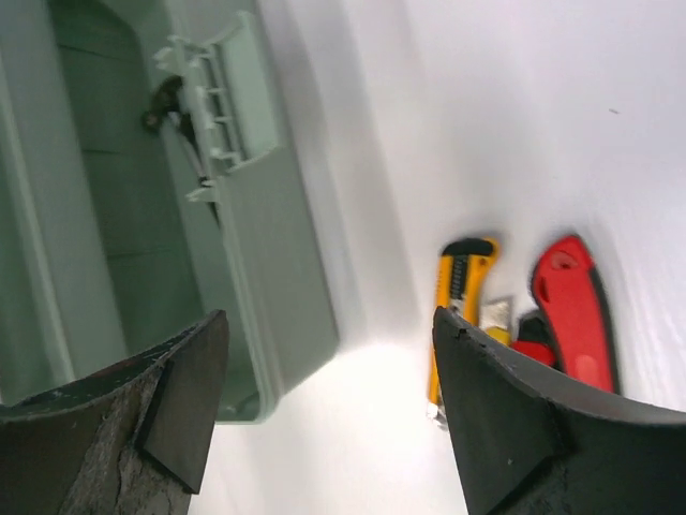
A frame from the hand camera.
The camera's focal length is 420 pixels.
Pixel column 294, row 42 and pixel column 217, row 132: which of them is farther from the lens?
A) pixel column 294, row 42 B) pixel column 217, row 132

A)

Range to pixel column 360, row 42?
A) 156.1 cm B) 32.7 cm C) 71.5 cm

B)

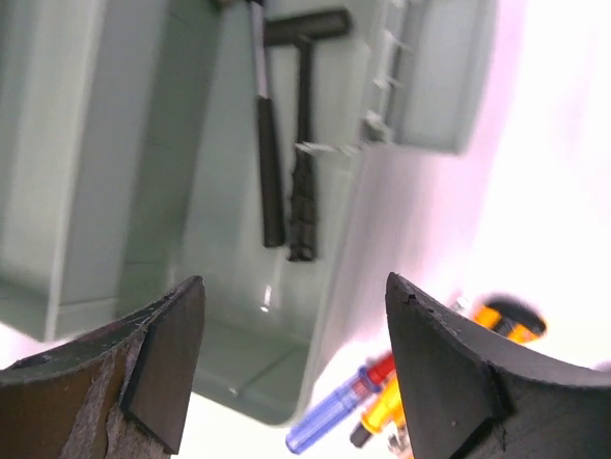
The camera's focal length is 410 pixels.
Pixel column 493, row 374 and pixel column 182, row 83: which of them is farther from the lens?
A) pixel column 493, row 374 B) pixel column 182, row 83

B)

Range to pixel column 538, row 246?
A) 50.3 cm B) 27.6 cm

B)

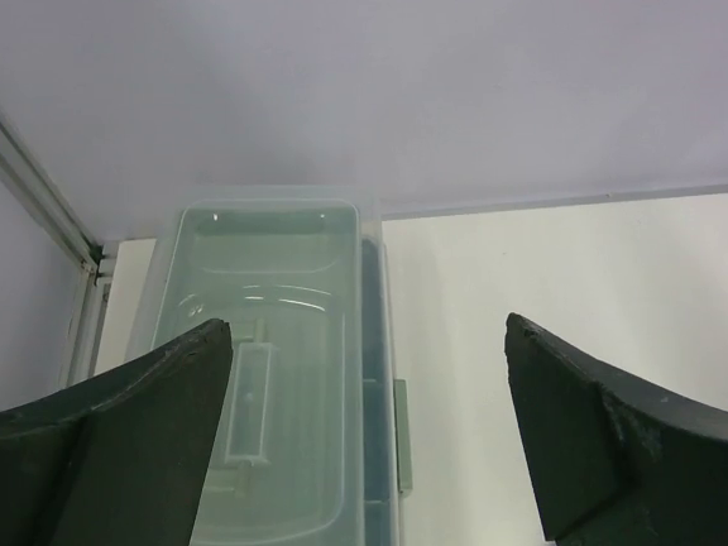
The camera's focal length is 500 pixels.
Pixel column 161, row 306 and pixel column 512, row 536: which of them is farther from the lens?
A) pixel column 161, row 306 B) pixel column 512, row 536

B)

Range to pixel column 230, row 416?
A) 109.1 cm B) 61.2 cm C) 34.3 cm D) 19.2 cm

C)

